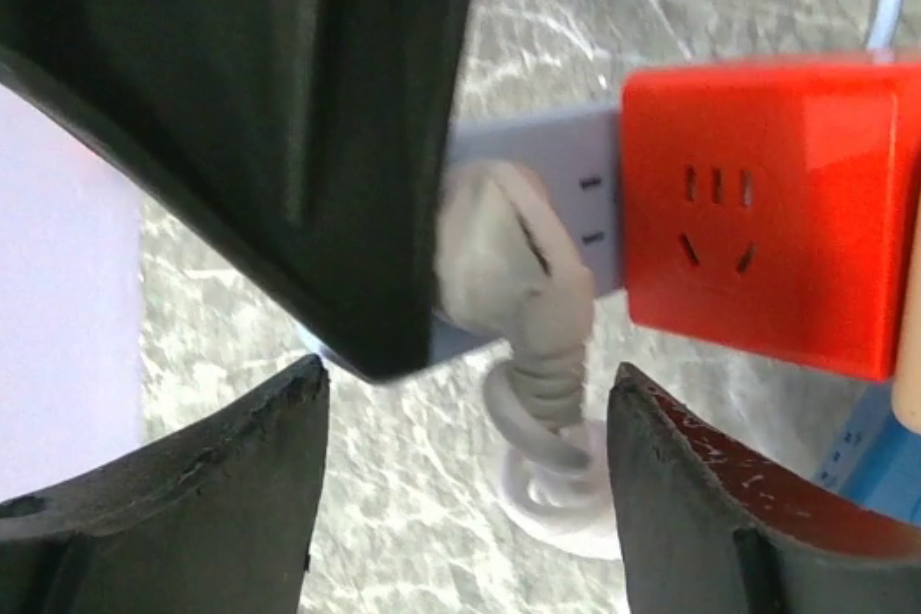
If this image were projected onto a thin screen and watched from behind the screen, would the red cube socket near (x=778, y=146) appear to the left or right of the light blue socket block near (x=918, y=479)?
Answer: Right.
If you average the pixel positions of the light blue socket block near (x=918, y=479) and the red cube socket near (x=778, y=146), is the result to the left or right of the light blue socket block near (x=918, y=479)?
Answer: Left.
